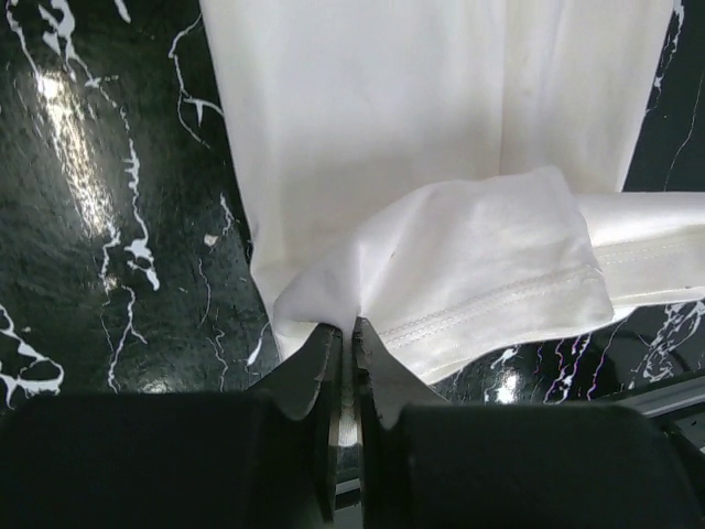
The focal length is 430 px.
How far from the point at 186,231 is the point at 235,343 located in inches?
2.70

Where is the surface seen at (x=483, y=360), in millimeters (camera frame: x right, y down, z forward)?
(91, 65, 302)

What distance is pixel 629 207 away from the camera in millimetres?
164

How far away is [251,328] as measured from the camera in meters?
0.23

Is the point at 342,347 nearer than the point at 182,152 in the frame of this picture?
Yes

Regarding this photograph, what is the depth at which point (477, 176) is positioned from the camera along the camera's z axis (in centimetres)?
21.5

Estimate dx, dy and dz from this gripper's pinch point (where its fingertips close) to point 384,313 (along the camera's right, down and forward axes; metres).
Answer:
(0.013, -0.004, 0.001)

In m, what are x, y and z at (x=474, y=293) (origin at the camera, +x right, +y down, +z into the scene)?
(0.043, 0.009, 0.155)

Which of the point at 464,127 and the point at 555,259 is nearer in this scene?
the point at 555,259

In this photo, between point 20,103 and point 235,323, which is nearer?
point 20,103

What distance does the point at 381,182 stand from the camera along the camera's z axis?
0.662 feet

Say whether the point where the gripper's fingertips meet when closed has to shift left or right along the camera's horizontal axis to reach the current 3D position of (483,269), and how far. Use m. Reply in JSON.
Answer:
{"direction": "right", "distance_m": 0.049}

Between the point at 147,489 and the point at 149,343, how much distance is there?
20.8 centimetres

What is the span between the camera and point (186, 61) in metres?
0.16

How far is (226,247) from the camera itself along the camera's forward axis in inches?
8.04

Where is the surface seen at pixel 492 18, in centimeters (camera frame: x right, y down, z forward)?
(6.1, -11.0, 18.7)

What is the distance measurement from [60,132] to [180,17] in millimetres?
63

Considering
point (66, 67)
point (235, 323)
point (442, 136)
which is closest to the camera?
point (66, 67)

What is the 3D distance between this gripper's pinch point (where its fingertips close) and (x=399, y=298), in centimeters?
2.0

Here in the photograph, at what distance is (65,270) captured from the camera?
186 mm

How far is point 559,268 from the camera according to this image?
154 millimetres

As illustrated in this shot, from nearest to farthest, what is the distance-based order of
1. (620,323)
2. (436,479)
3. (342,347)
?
1. (436,479)
2. (342,347)
3. (620,323)

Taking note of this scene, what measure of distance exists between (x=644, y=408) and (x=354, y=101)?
41.1 centimetres

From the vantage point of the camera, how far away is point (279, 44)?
6.55 inches

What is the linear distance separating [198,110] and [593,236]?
16.4 centimetres

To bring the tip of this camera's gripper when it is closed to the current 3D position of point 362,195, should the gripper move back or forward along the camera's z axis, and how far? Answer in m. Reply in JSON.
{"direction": "forward", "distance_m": 0.053}

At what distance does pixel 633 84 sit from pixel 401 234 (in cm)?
17.6
